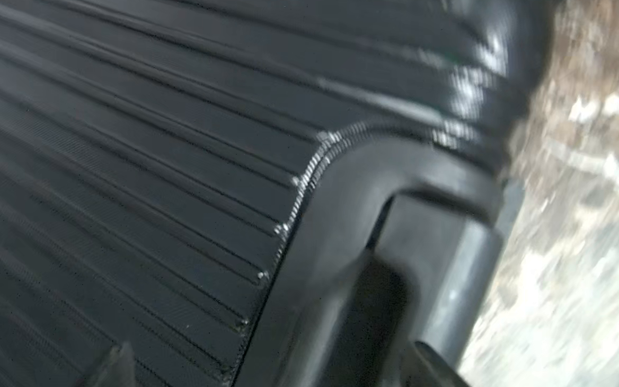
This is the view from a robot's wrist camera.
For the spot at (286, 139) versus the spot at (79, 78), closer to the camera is the spot at (286, 139).
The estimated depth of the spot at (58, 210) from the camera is 16.6cm.
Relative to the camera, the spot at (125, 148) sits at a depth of 15.7cm.
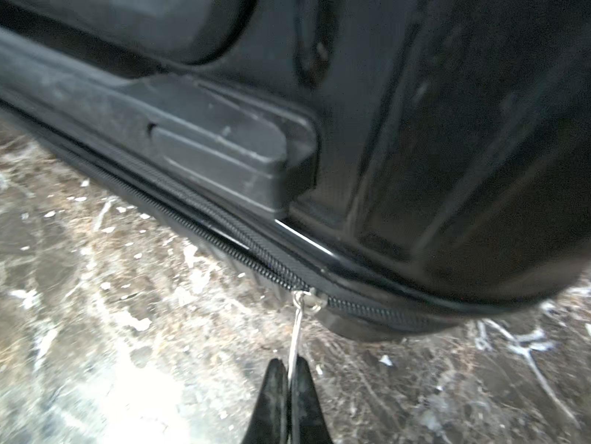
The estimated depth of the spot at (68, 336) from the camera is 18.7cm.
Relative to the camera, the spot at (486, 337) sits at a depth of 20.0cm.
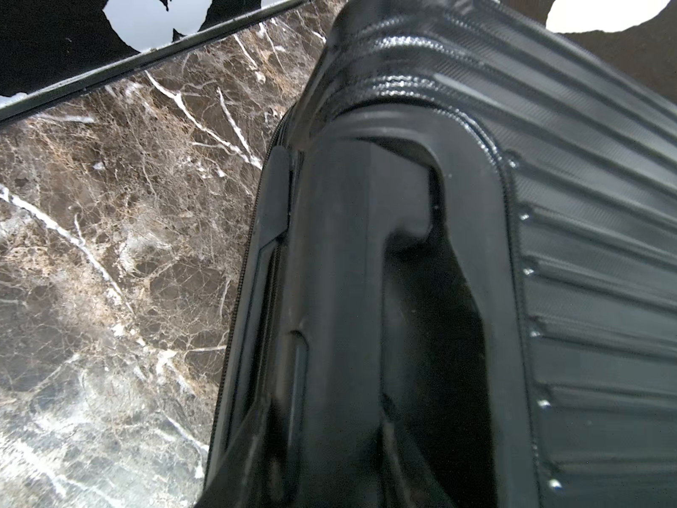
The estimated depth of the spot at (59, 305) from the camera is 20.8cm.
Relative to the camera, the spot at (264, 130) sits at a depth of 32.3cm.
